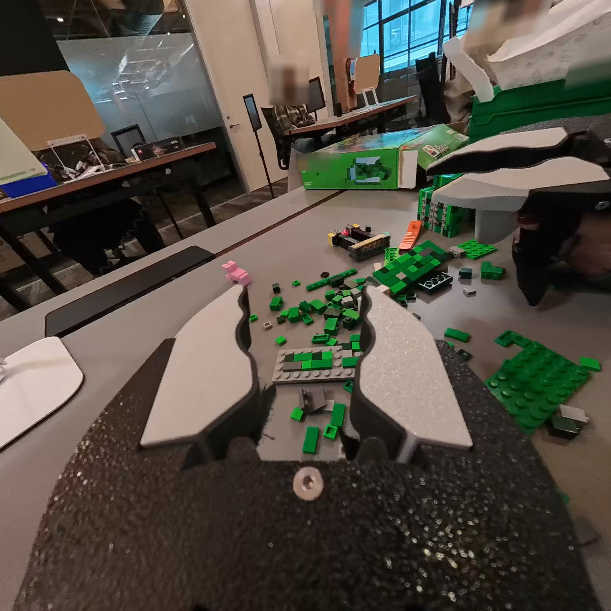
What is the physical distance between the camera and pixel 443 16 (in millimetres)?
4050

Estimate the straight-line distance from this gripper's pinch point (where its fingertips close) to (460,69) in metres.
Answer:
0.461

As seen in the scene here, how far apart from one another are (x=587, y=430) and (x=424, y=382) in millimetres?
140

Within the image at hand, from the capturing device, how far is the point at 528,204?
16.5 cm

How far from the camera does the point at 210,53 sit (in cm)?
314.0

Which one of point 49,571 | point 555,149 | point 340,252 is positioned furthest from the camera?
point 340,252

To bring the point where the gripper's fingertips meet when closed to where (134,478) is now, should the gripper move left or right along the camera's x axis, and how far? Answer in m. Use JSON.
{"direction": "left", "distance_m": 0.036}

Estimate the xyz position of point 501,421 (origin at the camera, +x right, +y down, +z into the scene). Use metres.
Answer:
(0.050, 0.029, 0.065)

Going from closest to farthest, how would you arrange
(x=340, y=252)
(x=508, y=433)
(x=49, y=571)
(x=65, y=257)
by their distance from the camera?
(x=49, y=571), (x=508, y=433), (x=340, y=252), (x=65, y=257)

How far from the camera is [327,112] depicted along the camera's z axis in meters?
4.477

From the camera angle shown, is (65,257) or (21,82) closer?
(21,82)

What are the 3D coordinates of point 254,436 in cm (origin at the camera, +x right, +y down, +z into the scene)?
(-3.4, 8.8, 17.3)

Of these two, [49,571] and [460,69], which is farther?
[460,69]

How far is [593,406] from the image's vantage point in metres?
0.146

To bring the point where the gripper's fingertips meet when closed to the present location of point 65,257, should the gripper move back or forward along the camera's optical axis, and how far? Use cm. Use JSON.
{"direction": "forward", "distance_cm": 289.0}

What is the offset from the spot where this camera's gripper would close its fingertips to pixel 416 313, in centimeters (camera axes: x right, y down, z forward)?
(10.0, 1.6, 8.8)

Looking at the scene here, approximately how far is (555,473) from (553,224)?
0.153 meters

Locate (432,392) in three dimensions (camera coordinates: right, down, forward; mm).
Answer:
(36, 24, 72)

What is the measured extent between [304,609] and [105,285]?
540 millimetres

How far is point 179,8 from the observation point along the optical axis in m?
2.854

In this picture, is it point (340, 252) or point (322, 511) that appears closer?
point (322, 511)

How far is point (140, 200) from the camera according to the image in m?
3.314

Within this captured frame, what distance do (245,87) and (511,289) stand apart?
4550 millimetres

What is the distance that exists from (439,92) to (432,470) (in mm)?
2303

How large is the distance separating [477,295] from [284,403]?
19.9cm

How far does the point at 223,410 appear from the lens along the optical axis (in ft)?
0.220

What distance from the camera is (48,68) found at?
1014 mm
